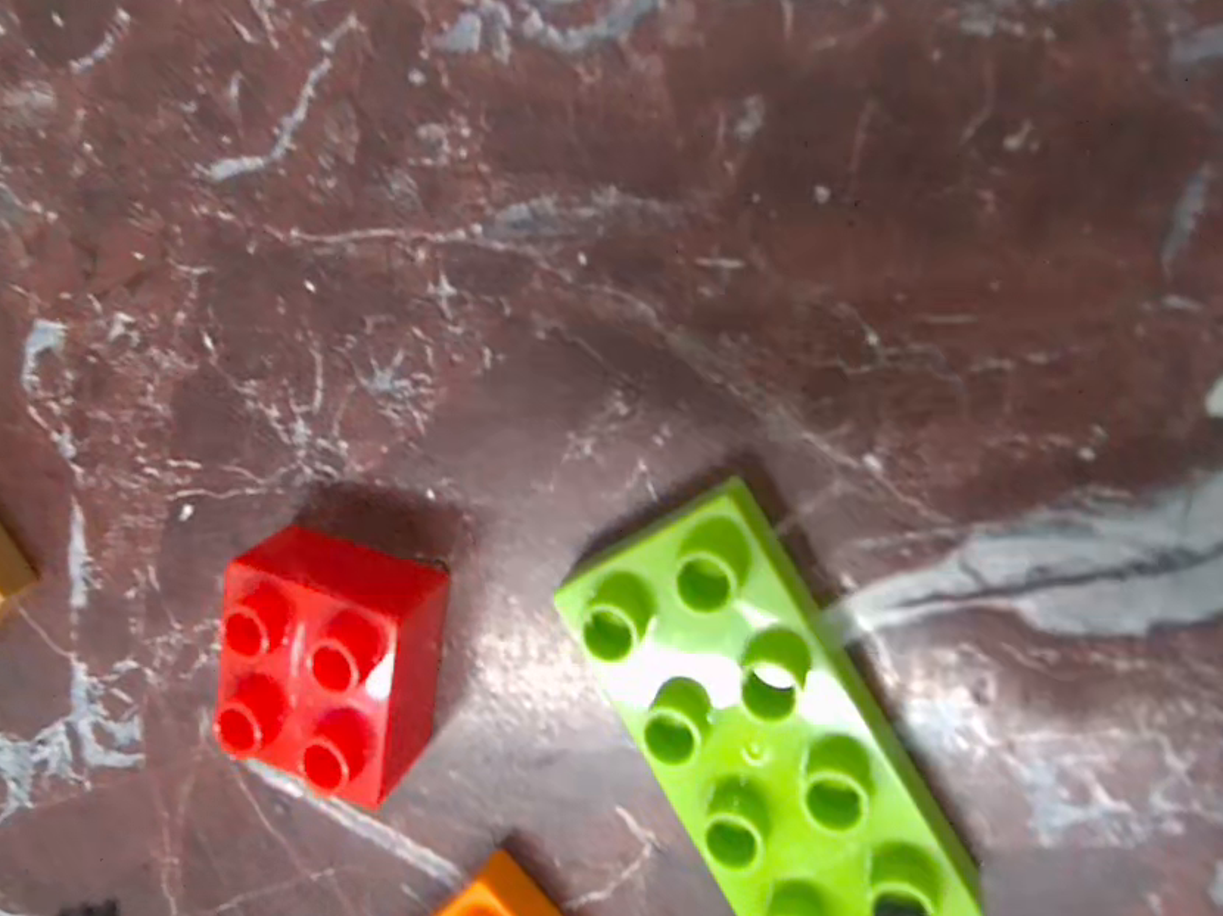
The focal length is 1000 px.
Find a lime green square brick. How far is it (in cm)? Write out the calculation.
Location: (796, 790)
Endpoints: (675, 809), (869, 693)
Size in the image = √((869 − 675)² + (809 − 693)²) = 226 px
Real size ≈ 3.4 cm
Distance = focal length × real size ÷ size in the image = 1000 × 3.4 ÷ 226 = 15.0 cm
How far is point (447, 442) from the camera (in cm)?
16.3
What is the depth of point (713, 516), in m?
0.138
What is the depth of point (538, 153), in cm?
14.8
